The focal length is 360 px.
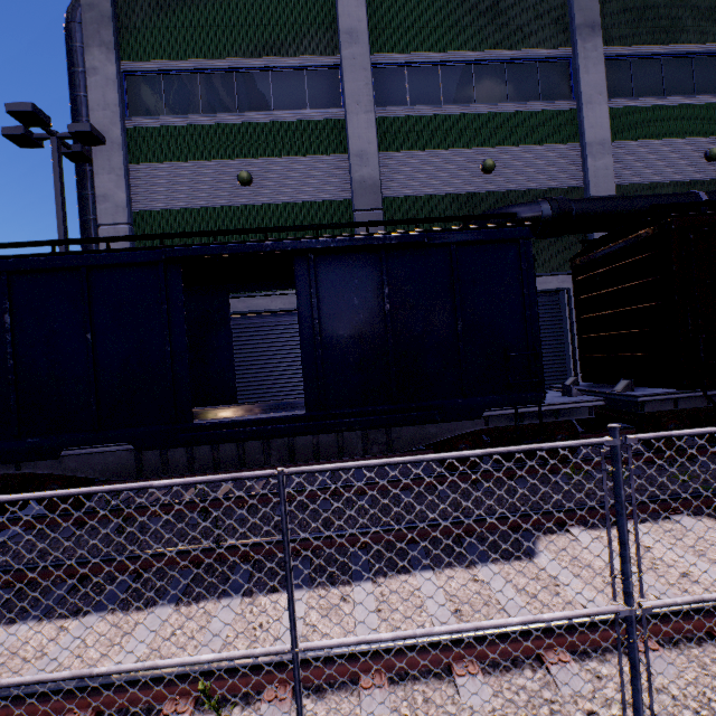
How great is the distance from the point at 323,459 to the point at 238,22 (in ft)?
46.3

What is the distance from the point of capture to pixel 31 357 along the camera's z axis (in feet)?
20.7

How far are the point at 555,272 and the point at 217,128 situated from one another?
39.5 feet

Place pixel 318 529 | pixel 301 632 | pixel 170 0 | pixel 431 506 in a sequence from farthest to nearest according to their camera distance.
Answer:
1. pixel 170 0
2. pixel 431 506
3. pixel 318 529
4. pixel 301 632

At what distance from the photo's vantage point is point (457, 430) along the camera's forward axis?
6898mm

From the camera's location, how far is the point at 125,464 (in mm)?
6527

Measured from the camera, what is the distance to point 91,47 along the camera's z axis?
11180 mm

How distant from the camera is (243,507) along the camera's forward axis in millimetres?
6633

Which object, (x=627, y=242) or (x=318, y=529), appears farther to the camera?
(x=627, y=242)

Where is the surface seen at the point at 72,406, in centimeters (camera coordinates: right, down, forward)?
(-506, 86, 633)

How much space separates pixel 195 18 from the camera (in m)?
11.6

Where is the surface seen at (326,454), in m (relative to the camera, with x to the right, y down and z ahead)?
(-0.60, 1.82, 6.74)

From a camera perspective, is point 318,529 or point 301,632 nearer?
point 301,632

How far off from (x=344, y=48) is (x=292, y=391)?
1130cm

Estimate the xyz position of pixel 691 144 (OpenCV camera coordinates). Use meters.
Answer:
(11.73, -7.49, 12.58)

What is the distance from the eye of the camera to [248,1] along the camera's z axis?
38.4 feet

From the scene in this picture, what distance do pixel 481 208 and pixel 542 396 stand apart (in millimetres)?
7858

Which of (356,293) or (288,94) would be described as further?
(288,94)

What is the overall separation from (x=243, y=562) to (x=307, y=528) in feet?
4.47

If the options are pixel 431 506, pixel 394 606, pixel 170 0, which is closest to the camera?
pixel 394 606

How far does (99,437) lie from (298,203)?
8.83 m

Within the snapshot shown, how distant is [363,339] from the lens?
6.65 meters

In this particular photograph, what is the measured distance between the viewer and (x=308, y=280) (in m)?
6.61
